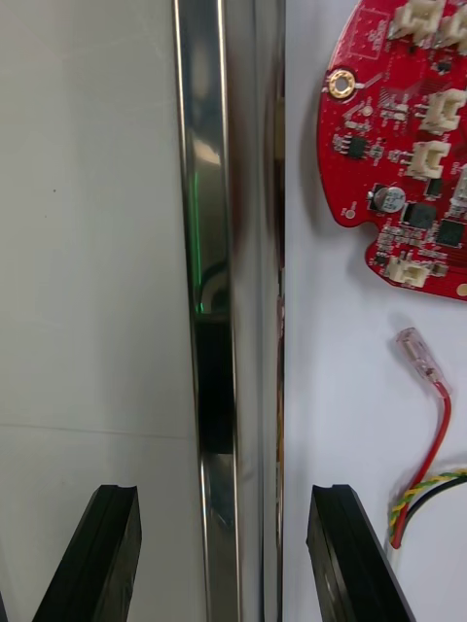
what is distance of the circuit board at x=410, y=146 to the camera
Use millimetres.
Approximately 94 mm

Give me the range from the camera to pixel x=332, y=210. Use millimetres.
Approximately 101 mm

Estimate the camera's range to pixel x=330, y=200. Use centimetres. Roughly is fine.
Approximately 10 cm

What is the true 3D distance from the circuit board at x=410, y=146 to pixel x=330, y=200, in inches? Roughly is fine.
Approximately 1 in

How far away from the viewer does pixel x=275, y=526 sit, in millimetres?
Approximately 140 mm

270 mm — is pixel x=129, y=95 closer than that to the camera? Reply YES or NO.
YES

